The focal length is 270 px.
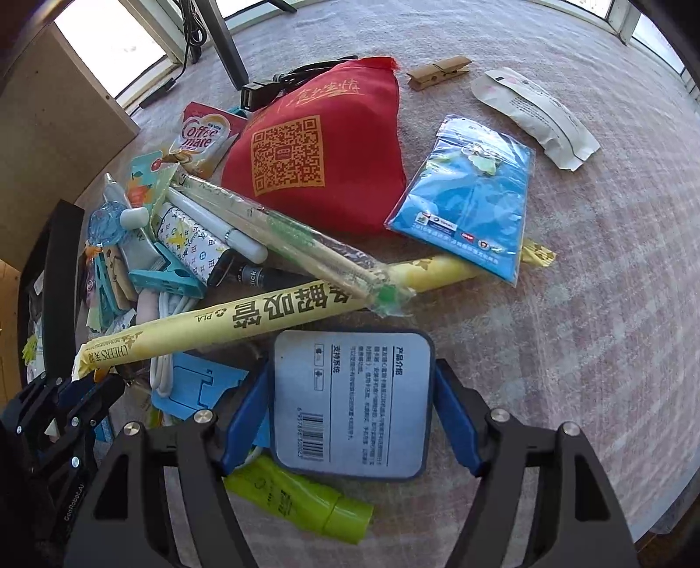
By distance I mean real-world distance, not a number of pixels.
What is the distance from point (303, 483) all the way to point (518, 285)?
14.8cm

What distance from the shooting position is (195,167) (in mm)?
156

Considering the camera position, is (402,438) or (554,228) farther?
(554,228)

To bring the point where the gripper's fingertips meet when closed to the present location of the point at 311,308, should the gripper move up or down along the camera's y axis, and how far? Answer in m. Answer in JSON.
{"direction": "up", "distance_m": 0.031}

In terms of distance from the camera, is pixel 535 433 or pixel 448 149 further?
pixel 448 149

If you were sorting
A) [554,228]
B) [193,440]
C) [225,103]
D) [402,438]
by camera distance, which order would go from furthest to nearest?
[225,103]
[554,228]
[402,438]
[193,440]

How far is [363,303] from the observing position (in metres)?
0.093

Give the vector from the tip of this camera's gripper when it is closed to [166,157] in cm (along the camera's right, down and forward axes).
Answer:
(-14.2, -13.9, 2.2)

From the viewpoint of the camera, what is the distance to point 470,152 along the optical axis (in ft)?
0.397

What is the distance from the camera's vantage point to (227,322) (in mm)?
91

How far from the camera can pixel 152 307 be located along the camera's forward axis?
0.129m

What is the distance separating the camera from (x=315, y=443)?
101 mm

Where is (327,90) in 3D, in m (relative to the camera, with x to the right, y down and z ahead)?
(-0.012, -0.101, 0.107)

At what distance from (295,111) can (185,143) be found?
0.118 m

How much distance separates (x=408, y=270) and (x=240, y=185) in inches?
3.57

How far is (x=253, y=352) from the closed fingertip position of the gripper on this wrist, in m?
0.054

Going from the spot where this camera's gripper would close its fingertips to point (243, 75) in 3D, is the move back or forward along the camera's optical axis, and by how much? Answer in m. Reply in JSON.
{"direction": "forward", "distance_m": 0.044}

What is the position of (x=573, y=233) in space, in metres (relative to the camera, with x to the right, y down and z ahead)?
(0.133, -0.035, 0.117)

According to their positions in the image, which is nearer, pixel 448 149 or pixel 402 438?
pixel 402 438

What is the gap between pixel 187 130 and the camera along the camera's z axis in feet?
0.509

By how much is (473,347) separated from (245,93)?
19.0 centimetres

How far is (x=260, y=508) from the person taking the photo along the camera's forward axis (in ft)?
0.406

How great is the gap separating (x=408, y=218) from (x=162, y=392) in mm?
149

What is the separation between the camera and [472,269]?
0.337ft

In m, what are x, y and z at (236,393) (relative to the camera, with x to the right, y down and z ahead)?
(-0.041, 0.037, 0.086)

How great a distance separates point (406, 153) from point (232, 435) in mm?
161

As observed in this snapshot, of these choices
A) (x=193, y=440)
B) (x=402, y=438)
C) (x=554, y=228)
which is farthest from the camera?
(x=554, y=228)
